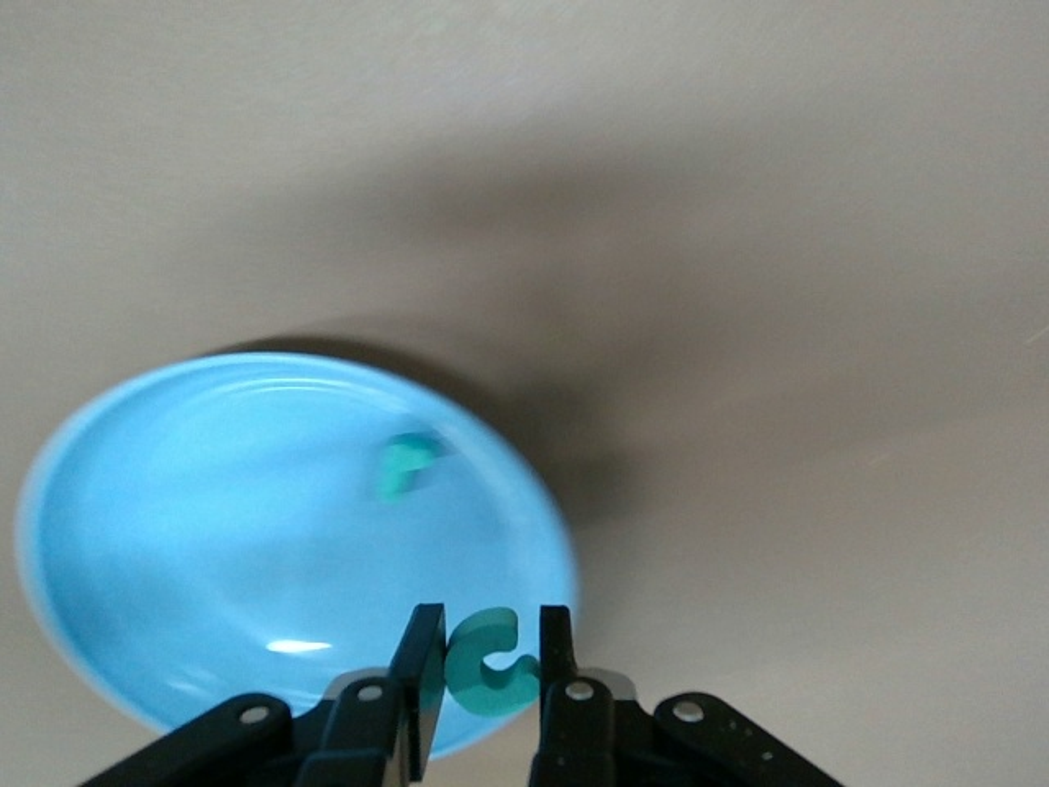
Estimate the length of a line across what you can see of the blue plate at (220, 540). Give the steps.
Physical size ≈ 18.9 cm
Opposite edges: (27, 590), (526, 466)
Size in the image = √((526 − 27)² + (590 − 466)²) = 514 px
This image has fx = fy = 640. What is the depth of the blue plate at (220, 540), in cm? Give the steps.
Distance from the camera = focal length × physical size ÷ size in the image = 640 × 18.9 ÷ 514 = 23.5 cm
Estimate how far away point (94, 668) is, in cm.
24.9
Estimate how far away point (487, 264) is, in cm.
21.3
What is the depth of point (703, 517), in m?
0.258
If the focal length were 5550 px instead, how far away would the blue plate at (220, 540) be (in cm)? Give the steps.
Distance from the camera = focal length × physical size ÷ size in the image = 5550 × 18.9 ÷ 514 = 204.1 cm
